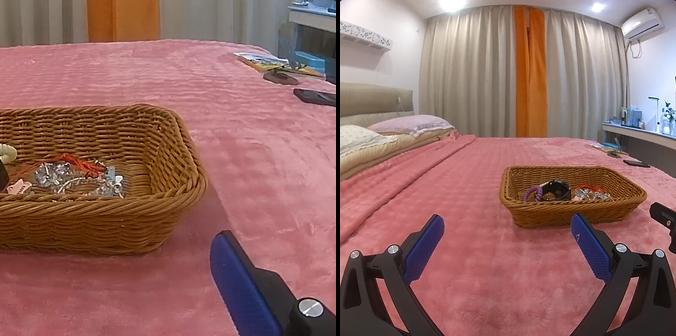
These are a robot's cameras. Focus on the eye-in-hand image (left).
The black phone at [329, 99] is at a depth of 0.659 m.
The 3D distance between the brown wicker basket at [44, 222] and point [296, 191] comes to 0.250 m.
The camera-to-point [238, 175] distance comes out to 0.369 m.
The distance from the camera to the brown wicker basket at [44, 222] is 0.214 m.
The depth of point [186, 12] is 1.948 m.
